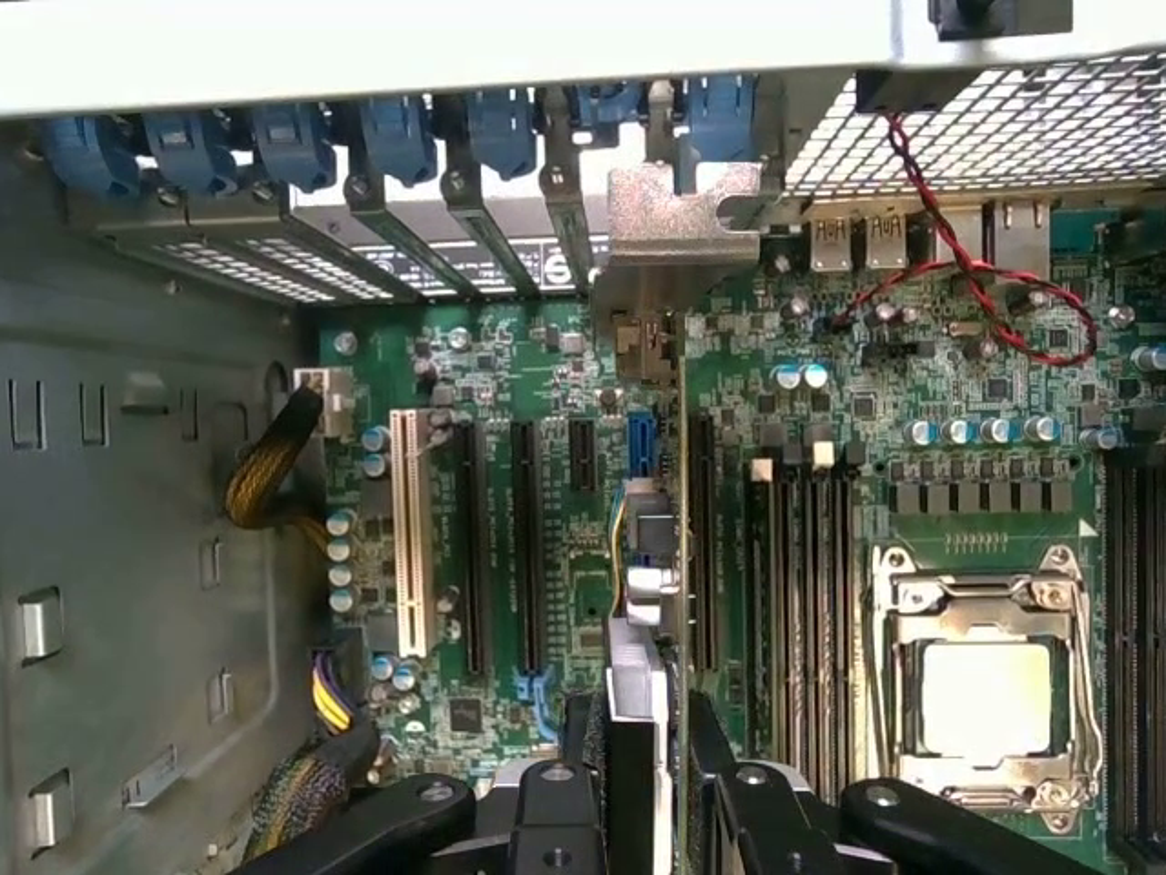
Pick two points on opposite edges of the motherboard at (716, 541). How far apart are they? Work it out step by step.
Actual span ≈ 27.8 cm
Opposite edges: (332, 541), (1135, 541)
Apparent span = 1135 - 332 = 803 px
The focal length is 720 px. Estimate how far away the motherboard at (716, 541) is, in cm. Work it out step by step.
Distance = focal length * actual span / apparent span = 720 * 27.8 / 803 = 24.9 cm
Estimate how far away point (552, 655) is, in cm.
25.9
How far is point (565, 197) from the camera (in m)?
0.146
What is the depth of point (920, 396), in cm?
24.8
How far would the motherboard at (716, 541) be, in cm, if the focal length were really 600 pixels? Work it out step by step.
Distance = focal length * actual span / apparent span = 600 * 27.8 / 803 = 20.8 cm
